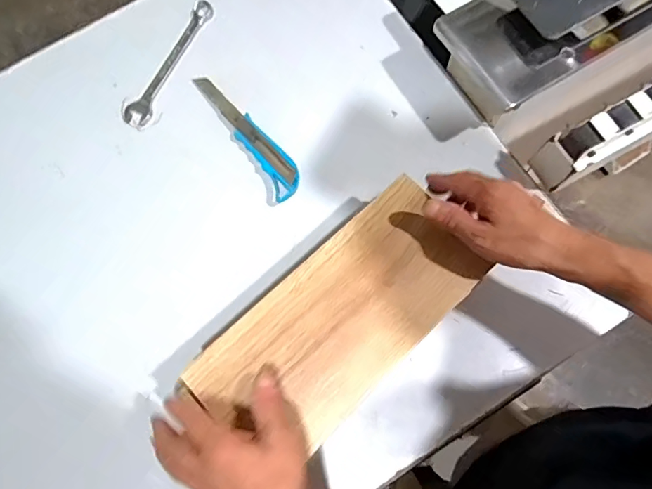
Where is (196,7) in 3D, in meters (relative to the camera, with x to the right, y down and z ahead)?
(-0.179, -0.328, 0.640)

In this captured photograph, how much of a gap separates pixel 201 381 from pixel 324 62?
17.25 inches

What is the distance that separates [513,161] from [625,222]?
1256 mm

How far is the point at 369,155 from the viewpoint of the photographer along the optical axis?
1.918ft

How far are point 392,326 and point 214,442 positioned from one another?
18.8 cm

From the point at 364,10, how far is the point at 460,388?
0.51 metres

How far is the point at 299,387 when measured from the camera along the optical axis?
0.43m

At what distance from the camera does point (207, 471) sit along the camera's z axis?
36.3 centimetres

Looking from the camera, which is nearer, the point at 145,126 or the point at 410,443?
the point at 410,443

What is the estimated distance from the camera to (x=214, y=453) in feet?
1.19

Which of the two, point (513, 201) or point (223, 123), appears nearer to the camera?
point (513, 201)

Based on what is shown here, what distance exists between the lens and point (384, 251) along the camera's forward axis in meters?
0.46

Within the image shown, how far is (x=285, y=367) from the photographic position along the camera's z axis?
43.3cm

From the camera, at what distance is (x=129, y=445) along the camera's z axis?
568 millimetres

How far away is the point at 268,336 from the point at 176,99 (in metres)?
0.36

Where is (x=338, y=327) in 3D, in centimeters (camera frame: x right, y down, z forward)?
(1.3, 8.1, 44.1)

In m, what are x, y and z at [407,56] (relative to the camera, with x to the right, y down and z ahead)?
(0.110, -0.253, 0.616)

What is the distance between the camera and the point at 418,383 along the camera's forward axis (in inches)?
19.92

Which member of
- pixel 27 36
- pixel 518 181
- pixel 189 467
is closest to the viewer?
pixel 189 467

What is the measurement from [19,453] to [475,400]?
0.53m

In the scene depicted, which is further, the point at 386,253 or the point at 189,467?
the point at 386,253

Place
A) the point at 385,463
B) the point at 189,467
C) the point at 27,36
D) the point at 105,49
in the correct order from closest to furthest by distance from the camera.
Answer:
the point at 189,467 → the point at 385,463 → the point at 105,49 → the point at 27,36

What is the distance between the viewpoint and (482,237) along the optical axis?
15.64 inches
